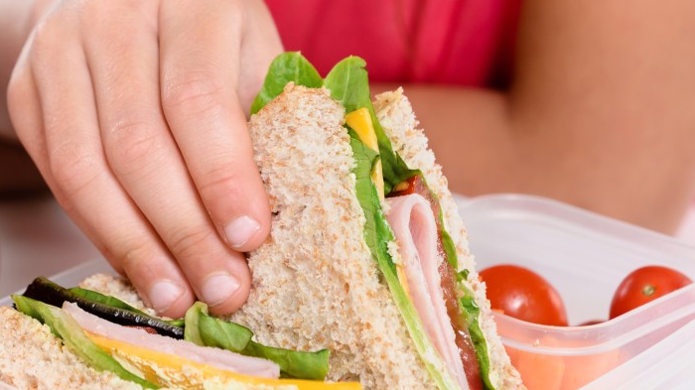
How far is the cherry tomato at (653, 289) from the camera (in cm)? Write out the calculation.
Endpoints: (608, 317), (691, 280)
Physical size ≈ 2.2 cm
Size in the image = sqrt((691 - 608)^2 + (317 - 280)^2) = 91 px
Focal length ≈ 2220 px
Depth = focal length * physical size / size in the image = 2220 * 2.2 / 91 = 53.7 cm
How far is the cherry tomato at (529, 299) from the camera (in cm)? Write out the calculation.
Endpoints: (482, 280), (565, 308)
Physical size ≈ 2.2 cm
Size in the image = sqrt((565 - 482)^2 + (308 - 280)^2) = 88 px
Depth = focal length * physical size / size in the image = 2220 * 2.2 / 88 = 55.5 cm
